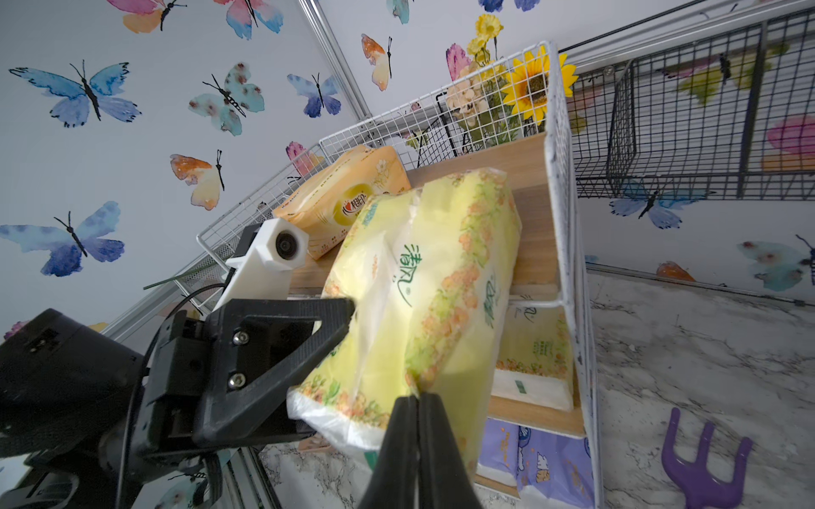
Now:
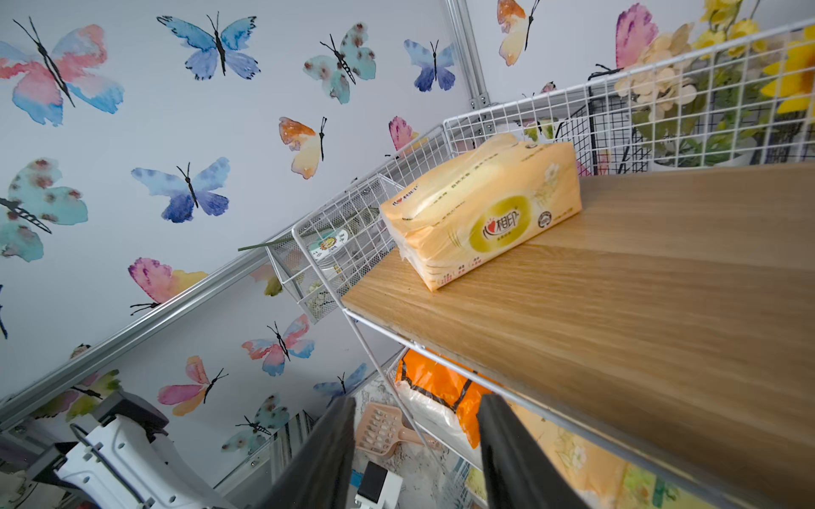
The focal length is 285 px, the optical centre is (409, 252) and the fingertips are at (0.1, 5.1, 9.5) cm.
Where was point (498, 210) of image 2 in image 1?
[349, 194]
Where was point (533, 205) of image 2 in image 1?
[375, 188]
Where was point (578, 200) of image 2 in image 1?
[407, 182]
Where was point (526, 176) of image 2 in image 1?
[365, 170]
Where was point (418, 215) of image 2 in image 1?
[299, 210]
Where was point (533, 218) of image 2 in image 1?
[377, 197]
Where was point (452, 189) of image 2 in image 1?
[321, 187]
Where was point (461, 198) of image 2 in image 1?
[324, 191]
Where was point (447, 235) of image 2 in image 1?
[316, 216]
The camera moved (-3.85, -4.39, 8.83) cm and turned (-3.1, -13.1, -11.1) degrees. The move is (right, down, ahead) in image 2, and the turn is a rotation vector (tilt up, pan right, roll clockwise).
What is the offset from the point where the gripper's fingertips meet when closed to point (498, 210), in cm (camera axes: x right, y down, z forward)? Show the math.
Same point in image 1: (349, 194)
Lens distortion: small
Corrected for the turn = (349, 194) rotated by (3.1, 13.1, 11.1) degrees = (428, 175)
Parallax in x = 428 - 498 = -70 px
Pixels from centre = 428 - 409 = 19 px
Depth = (focal length · move right - pixels from centre · move ahead) / parallax = (285 · (-3.85) - 19 · 8.83) / (-70) = (-1097.25 - 167.77) / (-70) = -1265.02 / (-70) = 18.1 cm
Right of the camera ≈ 5.6 cm
Down from the camera ≈ -2.5 cm
Offset = (right, down, depth) - fingertips = (5.6, -2.5, 18.1) - (0.1, 5.1, 9.5) = (5.5, -7.6, 8.6) cm
Between the fingers? no
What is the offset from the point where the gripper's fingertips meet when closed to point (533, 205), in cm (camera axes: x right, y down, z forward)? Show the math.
Same point in image 1: (375, 188)
Lens distortion: small
Corrected for the turn = (375, 188) rotated by (3.1, 13.1, 11.1) degrees = (455, 172)
Parallax in x = 455 - 533 = -78 px
Pixels from centre = 455 - 409 = 46 px
Depth = (focal length · move right - pixels from centre · move ahead) / parallax = (285 · (-3.85) - 46 · 8.83) / (-78) = (-1097.25 - 406.18) / (-78) = -1503.43 / (-78) = 19.3 cm
Right of the camera ≈ 8.4 cm
Down from the camera ≈ -3.0 cm
Offset = (right, down, depth) - fingertips = (8.4, -3.0, 19.3) - (0.1, 5.1, 9.5) = (8.3, -8.1, 9.8) cm
Between the fingers? no
